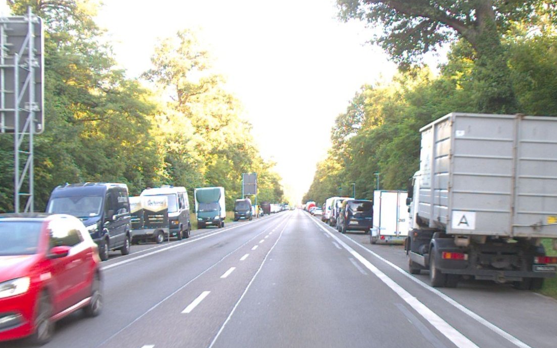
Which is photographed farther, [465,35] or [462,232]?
[465,35]

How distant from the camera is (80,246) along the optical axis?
10941mm

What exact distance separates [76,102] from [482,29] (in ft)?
78.9

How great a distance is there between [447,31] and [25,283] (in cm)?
3467

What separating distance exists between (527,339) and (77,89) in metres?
41.8

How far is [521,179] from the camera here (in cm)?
1429

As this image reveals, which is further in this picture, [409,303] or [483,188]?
[483,188]

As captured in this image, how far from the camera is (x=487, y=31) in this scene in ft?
122

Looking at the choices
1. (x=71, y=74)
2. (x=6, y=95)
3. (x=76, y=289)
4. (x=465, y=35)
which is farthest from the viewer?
(x=71, y=74)

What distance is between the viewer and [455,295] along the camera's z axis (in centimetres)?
1476

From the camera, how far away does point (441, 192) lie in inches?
617

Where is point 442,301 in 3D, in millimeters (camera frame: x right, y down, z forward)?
(2806, 2081, 13897)

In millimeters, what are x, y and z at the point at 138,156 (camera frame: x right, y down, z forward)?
(-11192, -1321, 66463)

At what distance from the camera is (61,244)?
457 inches

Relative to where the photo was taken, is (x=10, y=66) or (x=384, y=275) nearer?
(x=384, y=275)

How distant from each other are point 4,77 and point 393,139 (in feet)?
162

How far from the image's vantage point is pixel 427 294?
14838 millimetres

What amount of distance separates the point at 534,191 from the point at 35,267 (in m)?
8.69

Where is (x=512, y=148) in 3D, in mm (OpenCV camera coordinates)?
(4136, -422, 14330)

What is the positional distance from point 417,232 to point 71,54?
101ft

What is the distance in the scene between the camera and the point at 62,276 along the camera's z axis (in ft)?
33.3

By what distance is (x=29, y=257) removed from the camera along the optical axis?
1028 centimetres

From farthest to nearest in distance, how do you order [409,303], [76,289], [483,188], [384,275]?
1. [384,275]
2. [483,188]
3. [409,303]
4. [76,289]
